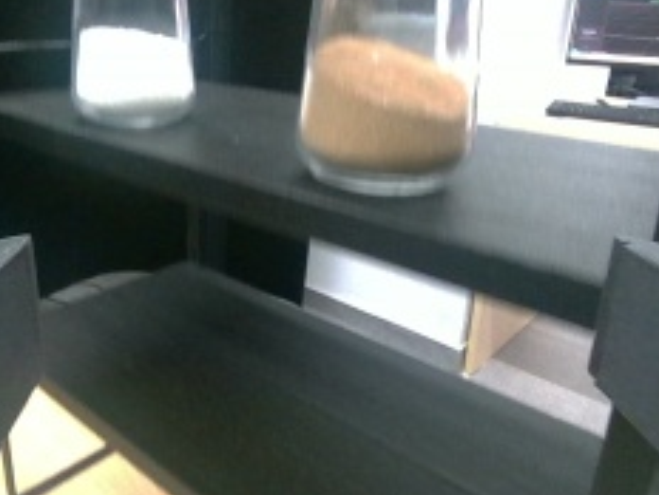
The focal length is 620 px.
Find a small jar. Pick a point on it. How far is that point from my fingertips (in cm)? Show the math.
Where the fingertips would meet: at (309, 266), depth ≈ 11.2 cm
Small jar: at (393, 38), depth ≈ 21.6 cm
Ahead = object depth - fingertip depth = 21.6 - 11.2 = 10.4 cm
Right of the fingertips ≈ 3.8 cm
Down from the fingertips ≈ -7.2 cm
Total distance = √(ahead² + right² + down²) = √(10.4² + 3.8² + (-7.2)²) = 13.2 cm
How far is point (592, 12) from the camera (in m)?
1.61
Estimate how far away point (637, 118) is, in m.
1.42
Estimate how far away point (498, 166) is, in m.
0.29
